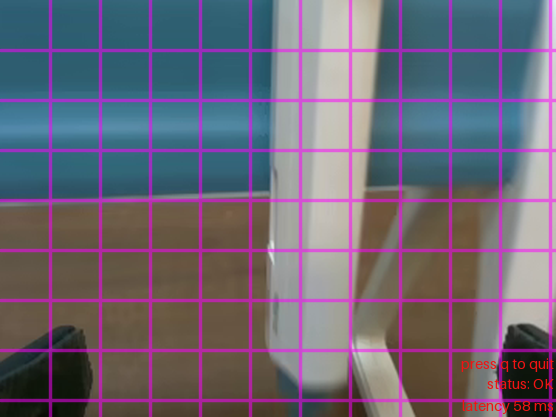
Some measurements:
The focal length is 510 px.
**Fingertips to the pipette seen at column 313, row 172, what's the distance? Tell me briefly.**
Straight-line range from the fingertips to the pipette seen at column 313, row 172: 5.3 cm.

